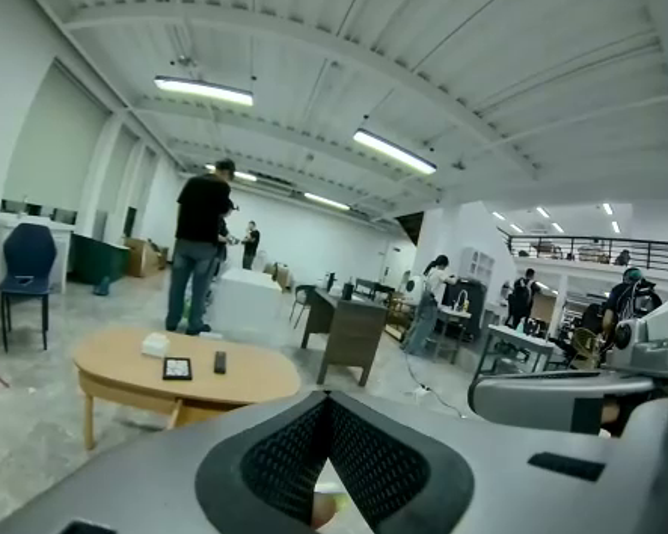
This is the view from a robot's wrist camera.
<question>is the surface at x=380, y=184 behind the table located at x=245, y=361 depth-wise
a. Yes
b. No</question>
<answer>a</answer>
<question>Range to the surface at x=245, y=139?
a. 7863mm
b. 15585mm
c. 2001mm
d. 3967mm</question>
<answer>d</answer>
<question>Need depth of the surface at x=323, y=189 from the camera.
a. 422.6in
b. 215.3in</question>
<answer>b</answer>
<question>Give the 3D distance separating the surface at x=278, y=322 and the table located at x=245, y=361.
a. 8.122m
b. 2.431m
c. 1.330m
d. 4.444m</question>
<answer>b</answer>
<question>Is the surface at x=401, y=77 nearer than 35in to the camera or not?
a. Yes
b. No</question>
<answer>b</answer>
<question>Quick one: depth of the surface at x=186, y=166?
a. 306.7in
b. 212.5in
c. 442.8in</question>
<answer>b</answer>
